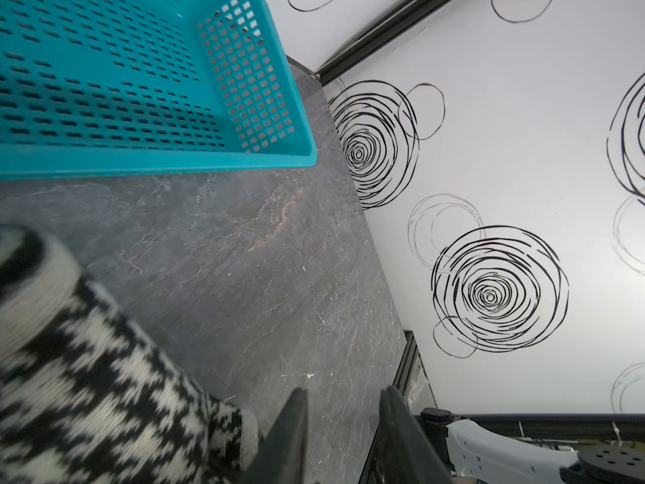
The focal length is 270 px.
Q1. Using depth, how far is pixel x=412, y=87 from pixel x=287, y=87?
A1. 0.463 m

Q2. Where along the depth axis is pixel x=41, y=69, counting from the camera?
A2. 0.224 m

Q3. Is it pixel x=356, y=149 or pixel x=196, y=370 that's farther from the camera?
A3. pixel x=356, y=149

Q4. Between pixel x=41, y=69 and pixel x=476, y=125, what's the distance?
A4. 0.717 m

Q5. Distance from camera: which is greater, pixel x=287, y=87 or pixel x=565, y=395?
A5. pixel x=565, y=395

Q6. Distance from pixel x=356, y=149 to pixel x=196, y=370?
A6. 0.659 m

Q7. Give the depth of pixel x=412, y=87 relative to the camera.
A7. 0.674 m

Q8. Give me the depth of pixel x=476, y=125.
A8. 0.620 m

